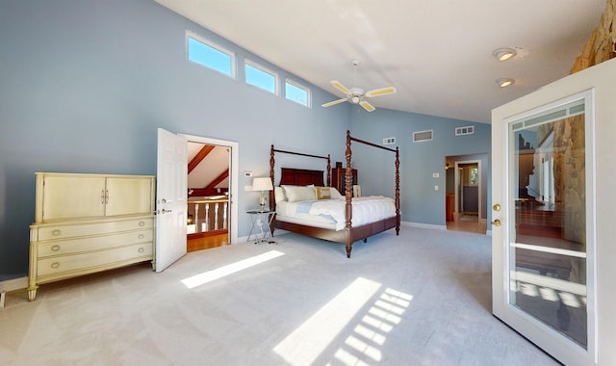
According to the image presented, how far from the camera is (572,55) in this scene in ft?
7.54

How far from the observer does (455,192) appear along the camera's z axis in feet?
25.9

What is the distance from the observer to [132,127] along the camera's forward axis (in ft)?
11.2

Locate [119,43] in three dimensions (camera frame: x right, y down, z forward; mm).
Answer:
(-2726, -2015, 3312)

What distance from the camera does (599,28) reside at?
1688 mm

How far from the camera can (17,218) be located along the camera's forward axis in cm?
265

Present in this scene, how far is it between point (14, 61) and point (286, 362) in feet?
14.0

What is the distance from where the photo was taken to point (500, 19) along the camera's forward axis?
201 cm

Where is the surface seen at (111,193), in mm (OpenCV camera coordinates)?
(-2529, 130, 2938)

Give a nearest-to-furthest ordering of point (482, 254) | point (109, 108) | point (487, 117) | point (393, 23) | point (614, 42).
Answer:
point (614, 42) → point (393, 23) → point (109, 108) → point (482, 254) → point (487, 117)

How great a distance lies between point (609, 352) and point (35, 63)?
5635 millimetres

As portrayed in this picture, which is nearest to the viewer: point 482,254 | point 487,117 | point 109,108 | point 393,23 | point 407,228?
point 393,23

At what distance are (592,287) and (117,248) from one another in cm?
436

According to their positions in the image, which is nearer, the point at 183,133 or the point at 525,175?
the point at 525,175

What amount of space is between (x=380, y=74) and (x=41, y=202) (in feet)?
16.4

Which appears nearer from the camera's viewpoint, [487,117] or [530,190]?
[530,190]

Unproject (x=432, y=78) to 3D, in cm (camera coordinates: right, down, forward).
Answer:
(199, -167, 365)

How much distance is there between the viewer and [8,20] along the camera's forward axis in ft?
8.43

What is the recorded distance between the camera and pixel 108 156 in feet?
10.6

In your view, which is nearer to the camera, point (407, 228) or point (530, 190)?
point (530, 190)

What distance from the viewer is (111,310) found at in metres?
2.18

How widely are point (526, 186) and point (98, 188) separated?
181 inches

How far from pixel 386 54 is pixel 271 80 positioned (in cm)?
302
